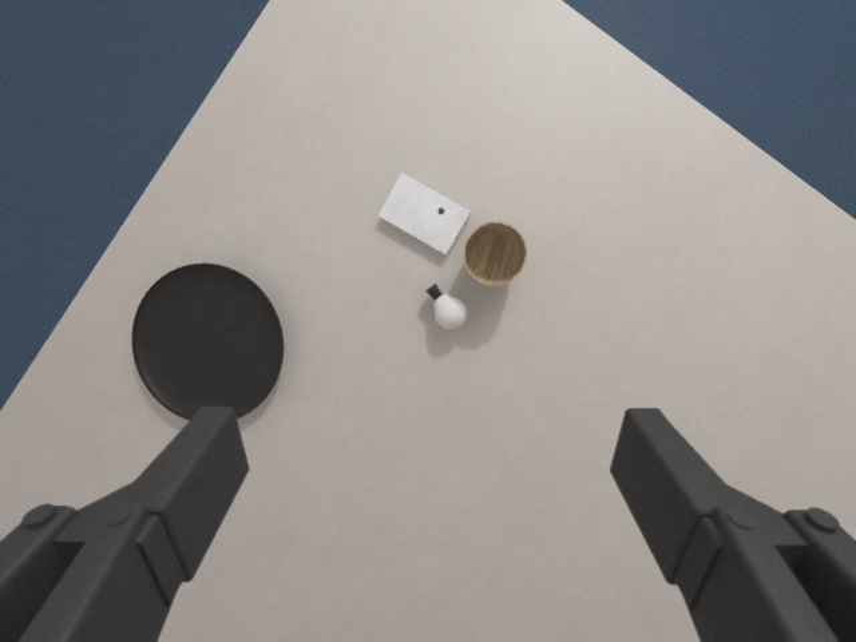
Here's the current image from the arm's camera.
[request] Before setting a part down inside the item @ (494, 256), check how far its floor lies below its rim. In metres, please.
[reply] 0.039 m.
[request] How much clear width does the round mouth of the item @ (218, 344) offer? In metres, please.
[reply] 0.162 m.
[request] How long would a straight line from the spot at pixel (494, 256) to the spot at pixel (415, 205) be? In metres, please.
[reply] 0.089 m.
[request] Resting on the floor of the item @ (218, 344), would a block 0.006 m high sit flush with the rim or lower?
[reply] Yes.
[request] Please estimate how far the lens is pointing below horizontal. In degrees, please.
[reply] 83 degrees.
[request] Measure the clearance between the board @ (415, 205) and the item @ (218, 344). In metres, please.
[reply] 0.136 m.
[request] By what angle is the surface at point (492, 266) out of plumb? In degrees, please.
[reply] 90 degrees.
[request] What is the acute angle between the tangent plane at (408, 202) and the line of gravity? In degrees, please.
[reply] 90 degrees.
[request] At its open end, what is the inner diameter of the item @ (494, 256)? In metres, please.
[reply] 0.051 m.
